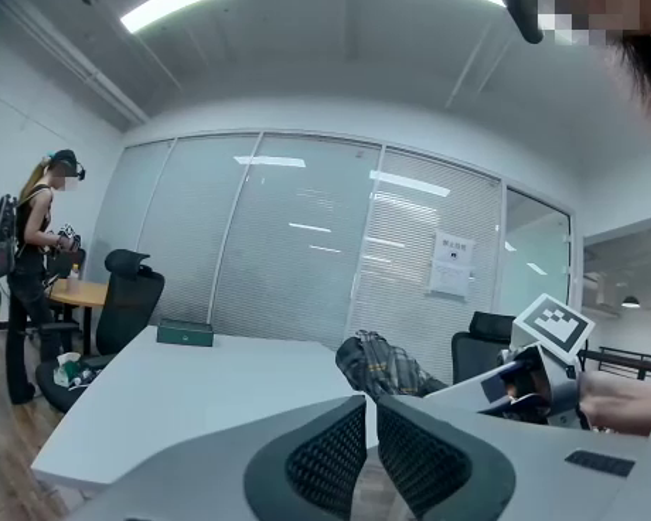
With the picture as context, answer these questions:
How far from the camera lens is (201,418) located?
388mm

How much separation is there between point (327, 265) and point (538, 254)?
6.000 ft

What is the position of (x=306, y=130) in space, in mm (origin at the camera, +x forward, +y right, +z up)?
(1765, -192, 1112)

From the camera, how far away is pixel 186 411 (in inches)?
15.71

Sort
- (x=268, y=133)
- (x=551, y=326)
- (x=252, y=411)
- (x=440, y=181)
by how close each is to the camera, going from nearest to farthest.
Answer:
(x=551, y=326) < (x=252, y=411) < (x=440, y=181) < (x=268, y=133)

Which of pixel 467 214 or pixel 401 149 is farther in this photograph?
pixel 401 149

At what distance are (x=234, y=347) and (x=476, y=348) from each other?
1.309 m

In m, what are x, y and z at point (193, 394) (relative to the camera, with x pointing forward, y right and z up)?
(0.483, -0.375, -0.342)

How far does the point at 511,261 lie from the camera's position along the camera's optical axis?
134.2cm

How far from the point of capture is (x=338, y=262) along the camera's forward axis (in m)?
1.526

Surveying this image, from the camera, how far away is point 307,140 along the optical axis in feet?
5.792

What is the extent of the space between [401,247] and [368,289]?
0.391m

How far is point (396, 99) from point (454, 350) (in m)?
2.183

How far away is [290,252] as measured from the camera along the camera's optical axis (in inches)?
62.65

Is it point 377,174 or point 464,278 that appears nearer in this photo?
point 464,278

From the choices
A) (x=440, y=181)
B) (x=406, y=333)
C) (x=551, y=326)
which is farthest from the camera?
(x=440, y=181)

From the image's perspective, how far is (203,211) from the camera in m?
1.780

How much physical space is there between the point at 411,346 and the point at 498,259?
38.63 inches

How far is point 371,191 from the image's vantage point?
1.596m

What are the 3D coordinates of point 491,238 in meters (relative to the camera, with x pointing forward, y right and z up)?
(1.389, 1.294, 0.218)

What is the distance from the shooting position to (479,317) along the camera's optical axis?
3.308 feet

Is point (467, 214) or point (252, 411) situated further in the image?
point (467, 214)

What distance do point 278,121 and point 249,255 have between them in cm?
125.2
